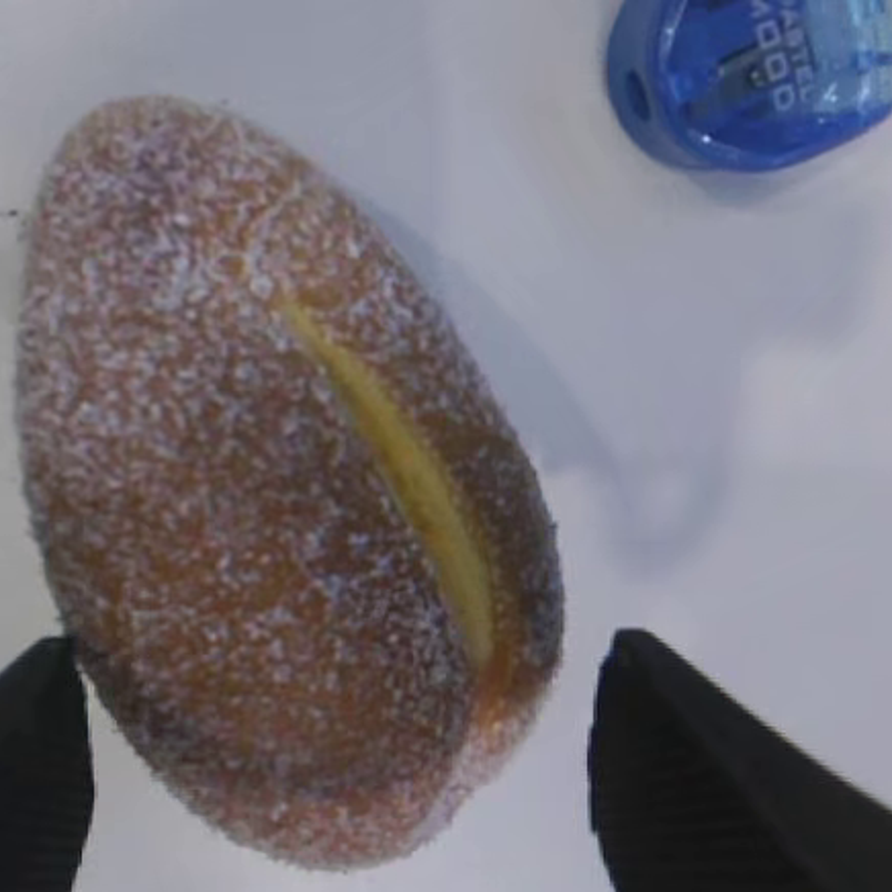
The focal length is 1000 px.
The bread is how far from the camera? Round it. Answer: 4 inches
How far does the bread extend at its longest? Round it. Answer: 4 inches
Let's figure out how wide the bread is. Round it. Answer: 2 inches
